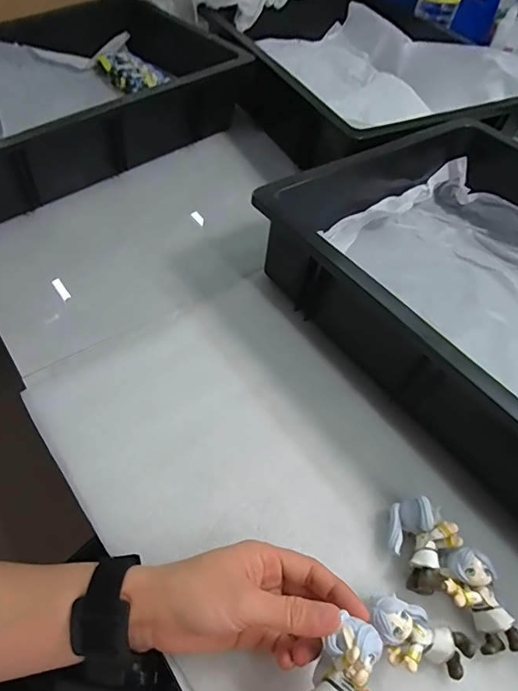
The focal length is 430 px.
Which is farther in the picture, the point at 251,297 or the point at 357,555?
the point at 251,297

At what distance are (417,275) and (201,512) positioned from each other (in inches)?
14.01

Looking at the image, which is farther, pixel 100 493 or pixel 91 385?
pixel 91 385

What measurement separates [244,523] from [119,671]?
127 millimetres

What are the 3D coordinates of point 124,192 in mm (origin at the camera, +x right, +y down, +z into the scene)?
(-180, -193, 565)

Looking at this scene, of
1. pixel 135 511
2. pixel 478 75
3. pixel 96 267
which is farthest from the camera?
pixel 478 75

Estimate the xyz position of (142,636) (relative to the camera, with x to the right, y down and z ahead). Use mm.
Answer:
(-70, 174, 232)

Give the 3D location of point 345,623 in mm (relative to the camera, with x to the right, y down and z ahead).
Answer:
(46, 156, 234)

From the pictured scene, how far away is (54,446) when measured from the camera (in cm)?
33.3

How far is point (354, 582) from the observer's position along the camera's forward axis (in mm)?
302

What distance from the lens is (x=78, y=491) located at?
0.31 m

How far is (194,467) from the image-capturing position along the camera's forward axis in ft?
1.13

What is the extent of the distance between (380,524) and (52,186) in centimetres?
51.6

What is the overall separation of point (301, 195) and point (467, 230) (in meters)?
0.23

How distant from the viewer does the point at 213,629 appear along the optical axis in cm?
22.2

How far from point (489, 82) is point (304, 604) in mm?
719

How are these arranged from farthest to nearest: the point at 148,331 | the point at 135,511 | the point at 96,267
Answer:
the point at 96,267 → the point at 148,331 → the point at 135,511

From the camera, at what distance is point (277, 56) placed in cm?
79.6

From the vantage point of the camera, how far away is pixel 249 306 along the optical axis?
0.47 meters

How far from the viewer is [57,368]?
0.39 metres

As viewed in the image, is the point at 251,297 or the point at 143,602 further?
the point at 251,297

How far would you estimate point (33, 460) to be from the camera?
1602 mm

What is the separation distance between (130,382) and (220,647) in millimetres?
230
